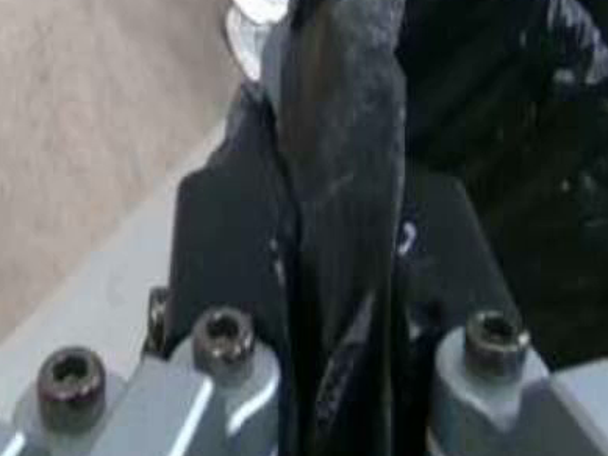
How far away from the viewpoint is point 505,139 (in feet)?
0.719

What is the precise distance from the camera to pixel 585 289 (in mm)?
243

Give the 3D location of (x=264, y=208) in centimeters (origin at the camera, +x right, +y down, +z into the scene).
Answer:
(-0.6, -0.2, 11.2)

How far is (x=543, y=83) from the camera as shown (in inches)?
8.32

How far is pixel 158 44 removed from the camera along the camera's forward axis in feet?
3.895

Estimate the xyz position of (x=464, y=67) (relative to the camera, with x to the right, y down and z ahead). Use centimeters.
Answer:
(4.2, -3.2, 20.3)

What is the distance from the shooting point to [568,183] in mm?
229

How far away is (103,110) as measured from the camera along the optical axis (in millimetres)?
981

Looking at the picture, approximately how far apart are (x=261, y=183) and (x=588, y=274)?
0.515ft

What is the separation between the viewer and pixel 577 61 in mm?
210

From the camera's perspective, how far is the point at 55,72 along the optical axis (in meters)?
0.930

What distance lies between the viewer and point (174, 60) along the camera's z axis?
1.207 metres

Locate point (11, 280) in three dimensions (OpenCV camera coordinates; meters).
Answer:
(-0.282, 0.038, 0.715)
